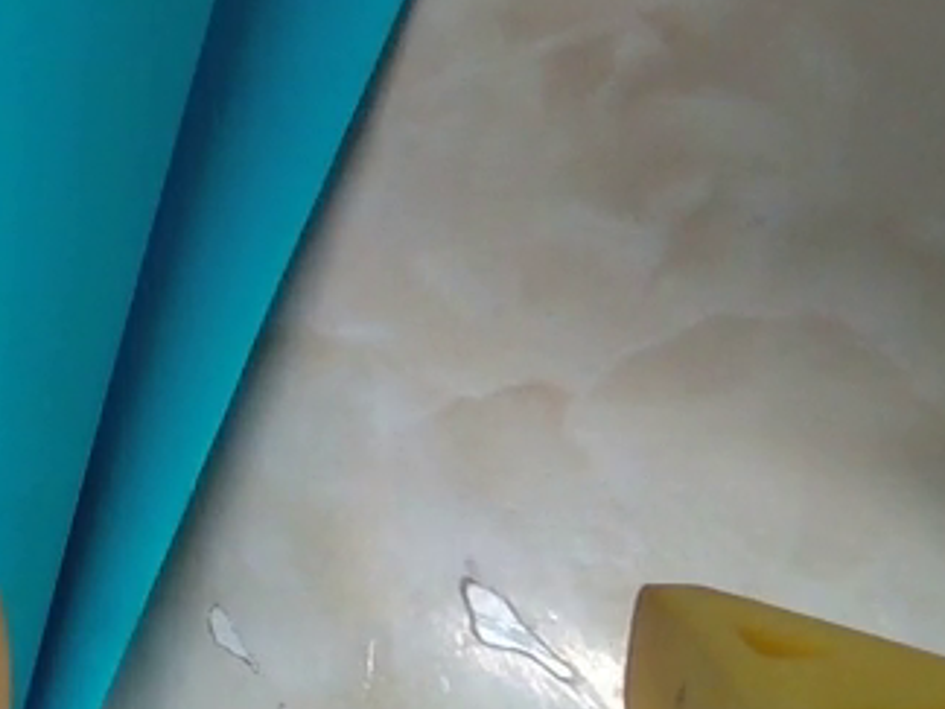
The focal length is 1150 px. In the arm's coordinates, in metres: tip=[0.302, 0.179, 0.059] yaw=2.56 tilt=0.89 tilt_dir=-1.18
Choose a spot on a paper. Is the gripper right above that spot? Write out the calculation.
Paper: at (36, 226)
Spot straight below the gripper: (626, 528)
Error right in the picture ~ -0.054 m
Error up in the picture ~ 0.034 m
Picture right, in the arm's axes = (cos(yaw), sin(yaw)) = (cos(2.56), sin(2.56)) = (-0.836, 0.549)
Picture up, in the arm's axes = (-sin(yaw), cos(yaw)) = (-0.549, -0.836)
Move = error right * picture right + error up * picture up = -0.054 * (-0.836, 0.549) + 0.034 * (-0.549, -0.836) = (0.026, -0.058) m
Goal = tip + move = (0.302, 0.179) + (0.026, -0.058) = (0.328, 0.121) m
Length of the move = sqrt(0.026**2 + (-0.058)**2) = 0.064 m
Lined up (within 0.02 m)? 0.064 >= 0.02, so no
